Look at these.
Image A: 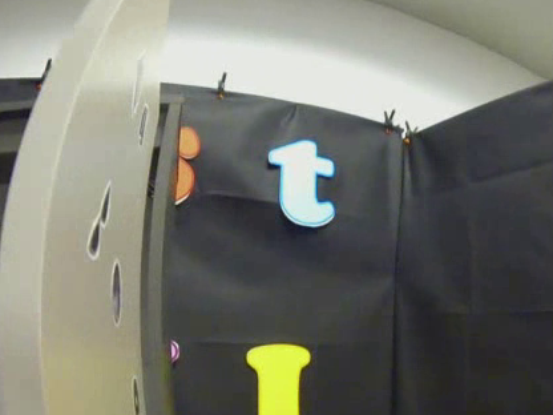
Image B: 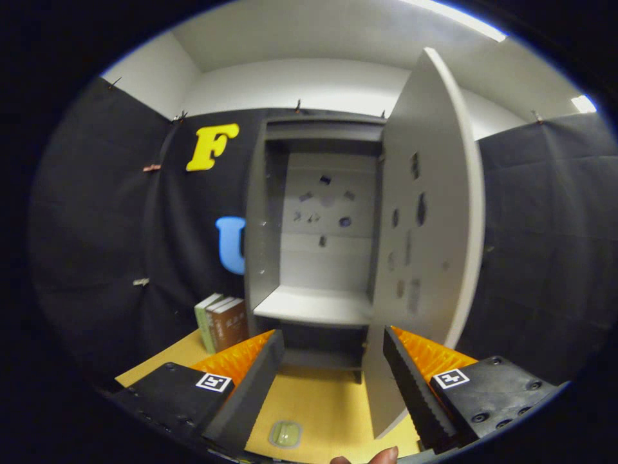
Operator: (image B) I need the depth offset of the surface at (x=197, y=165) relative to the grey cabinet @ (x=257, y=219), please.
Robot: 29 cm
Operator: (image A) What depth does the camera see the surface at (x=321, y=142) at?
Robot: 146 cm
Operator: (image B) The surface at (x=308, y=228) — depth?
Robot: 75 cm
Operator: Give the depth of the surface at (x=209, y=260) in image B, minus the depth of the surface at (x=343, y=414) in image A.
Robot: -35 cm
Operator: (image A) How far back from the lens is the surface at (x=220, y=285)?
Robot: 122 cm
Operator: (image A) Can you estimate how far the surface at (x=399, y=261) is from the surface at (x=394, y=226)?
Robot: 14 cm
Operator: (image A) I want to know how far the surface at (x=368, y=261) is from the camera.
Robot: 137 cm
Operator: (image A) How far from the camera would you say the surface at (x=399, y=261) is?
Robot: 142 cm
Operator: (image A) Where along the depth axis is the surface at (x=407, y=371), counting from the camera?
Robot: 125 cm
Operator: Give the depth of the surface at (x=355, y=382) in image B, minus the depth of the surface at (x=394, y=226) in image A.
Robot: -95 cm
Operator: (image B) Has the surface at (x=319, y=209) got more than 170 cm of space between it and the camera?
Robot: No
